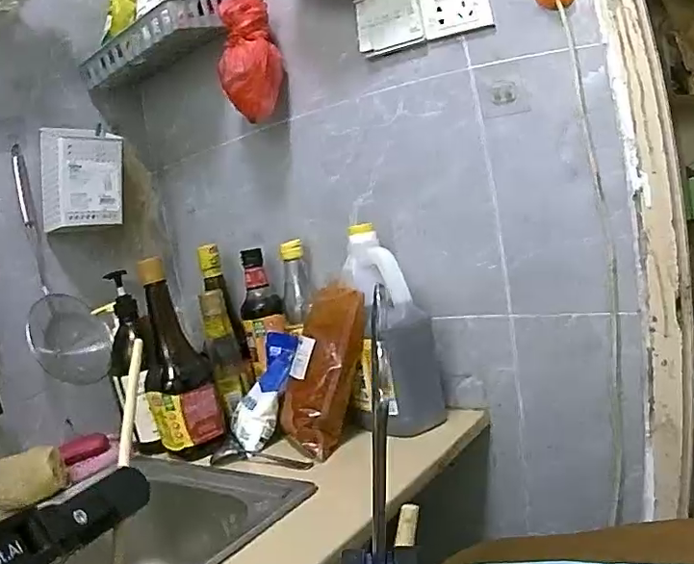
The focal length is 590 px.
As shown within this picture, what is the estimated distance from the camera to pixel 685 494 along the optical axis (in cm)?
61.4

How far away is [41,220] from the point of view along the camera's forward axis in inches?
32.02

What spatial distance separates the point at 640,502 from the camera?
0.622 metres

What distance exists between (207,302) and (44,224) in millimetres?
286

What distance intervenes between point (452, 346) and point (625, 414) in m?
0.230

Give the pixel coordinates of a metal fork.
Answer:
[378, 441]

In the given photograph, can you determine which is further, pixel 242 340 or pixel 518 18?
pixel 242 340

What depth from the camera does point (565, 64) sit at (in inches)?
23.35

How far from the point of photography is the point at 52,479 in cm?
67.3

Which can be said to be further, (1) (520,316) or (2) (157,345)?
(2) (157,345)

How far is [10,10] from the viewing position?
2.325 ft

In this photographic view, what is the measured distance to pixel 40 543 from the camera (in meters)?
0.138

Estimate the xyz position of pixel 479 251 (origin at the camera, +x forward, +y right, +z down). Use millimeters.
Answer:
(693, 156, -39)

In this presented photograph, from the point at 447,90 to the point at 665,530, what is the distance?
0.526 m

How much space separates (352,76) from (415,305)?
311 mm

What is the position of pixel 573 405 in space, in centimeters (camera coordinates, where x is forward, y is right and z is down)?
(65.6, 26.9, 13.9)

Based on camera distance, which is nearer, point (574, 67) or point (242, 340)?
point (574, 67)

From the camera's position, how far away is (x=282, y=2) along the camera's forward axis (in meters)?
0.779
